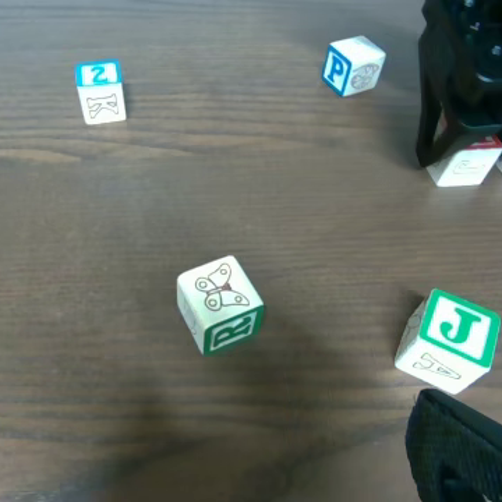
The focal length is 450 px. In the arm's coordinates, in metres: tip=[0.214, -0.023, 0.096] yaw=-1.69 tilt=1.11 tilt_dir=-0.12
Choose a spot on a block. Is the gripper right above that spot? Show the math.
Block: pixel (219, 300)
Going straight down, the gripper lands at: (191, 500)
Offset right in the picture ≈ 0.011 m
Offset up in the picture ≈ 0.074 m
Picture right, in the arm's axes = (cos(yaw), sin(yaw)) = (cos(-1.69), sin(-1.69)) = (-0.119, -0.993)
Picture up, in the arm's axes = (-sin(yaw), cos(yaw)) = (0.993, -0.119)
Move = offset right × picture right + offset up × picture up = 0.011 × (-0.119, -0.993) + 0.074 × (0.993, -0.119) = (0.072, -0.020) m
Goal = tip + move = (0.214, -0.023) + (0.072, -0.020) = (0.286, -0.043) m
Distance to move = √(0.072² + (-0.020)²) = 0.075 m
Lined up (within 0.02 m)? 0.075 ≥ 0.02, so no
